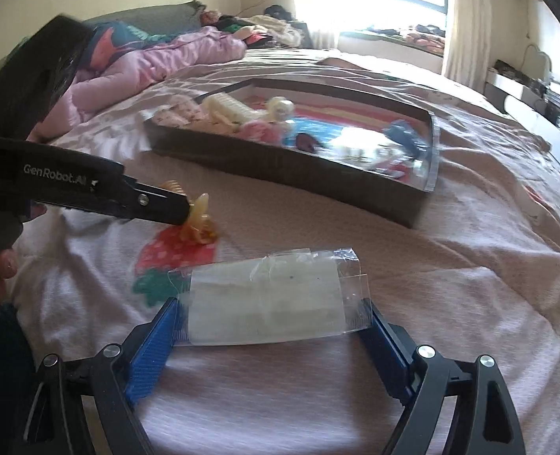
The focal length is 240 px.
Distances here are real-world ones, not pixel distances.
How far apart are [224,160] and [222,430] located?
193 mm

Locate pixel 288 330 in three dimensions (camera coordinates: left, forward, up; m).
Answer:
(-0.004, 0.094, -0.043)

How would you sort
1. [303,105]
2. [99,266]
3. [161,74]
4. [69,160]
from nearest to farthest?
[69,160] → [99,266] → [303,105] → [161,74]

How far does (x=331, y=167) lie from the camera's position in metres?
0.151

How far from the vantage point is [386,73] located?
68.6 cm

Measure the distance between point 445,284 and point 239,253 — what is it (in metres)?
0.127

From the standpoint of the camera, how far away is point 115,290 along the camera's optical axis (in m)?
0.117

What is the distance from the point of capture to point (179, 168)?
218mm

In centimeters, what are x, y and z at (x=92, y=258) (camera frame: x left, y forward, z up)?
(13.2, 13.2, -2.1)

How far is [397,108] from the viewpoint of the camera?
0.281 metres

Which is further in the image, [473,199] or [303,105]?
[303,105]

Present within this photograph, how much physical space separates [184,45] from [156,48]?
13.7 centimetres

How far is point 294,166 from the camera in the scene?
167mm

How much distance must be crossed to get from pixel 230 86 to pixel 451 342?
1.354 feet

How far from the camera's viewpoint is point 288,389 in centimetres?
8.5

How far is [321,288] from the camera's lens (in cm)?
10.2

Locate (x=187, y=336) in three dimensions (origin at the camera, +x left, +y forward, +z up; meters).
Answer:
(0.041, 0.096, -0.049)

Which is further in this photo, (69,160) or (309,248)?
(309,248)

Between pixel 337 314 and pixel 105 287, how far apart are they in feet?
0.433

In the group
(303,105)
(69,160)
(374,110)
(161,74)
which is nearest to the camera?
(69,160)

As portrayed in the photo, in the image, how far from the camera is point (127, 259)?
5.37 inches

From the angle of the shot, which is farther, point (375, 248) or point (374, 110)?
point (374, 110)

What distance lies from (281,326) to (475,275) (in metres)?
0.128
